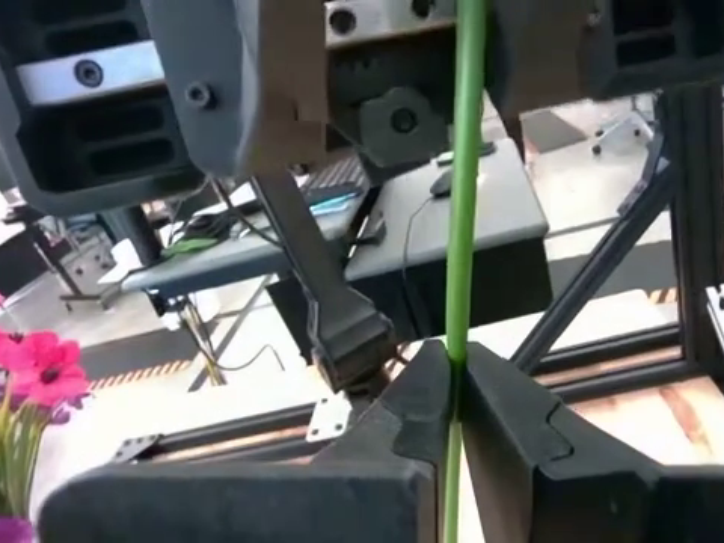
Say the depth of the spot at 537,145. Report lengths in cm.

392.3

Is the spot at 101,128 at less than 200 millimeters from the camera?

Yep

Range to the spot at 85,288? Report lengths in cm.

438.1

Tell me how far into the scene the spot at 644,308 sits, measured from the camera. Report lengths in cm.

57.9

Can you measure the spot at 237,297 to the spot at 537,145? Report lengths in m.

2.646

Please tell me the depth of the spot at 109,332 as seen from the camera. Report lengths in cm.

356.8

